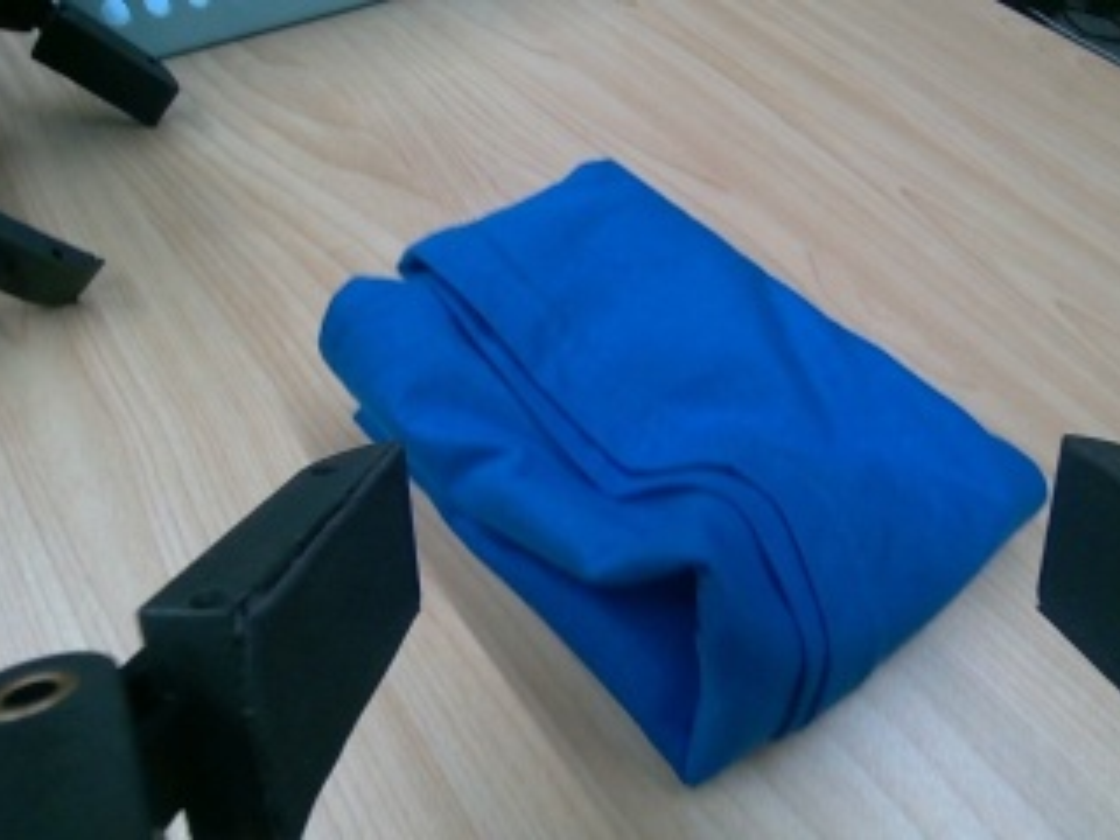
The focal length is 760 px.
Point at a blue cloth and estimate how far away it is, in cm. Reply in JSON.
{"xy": [729, 495], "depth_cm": 16.3}
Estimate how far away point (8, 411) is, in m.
0.212
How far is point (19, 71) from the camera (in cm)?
30.1
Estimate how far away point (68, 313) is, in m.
0.234
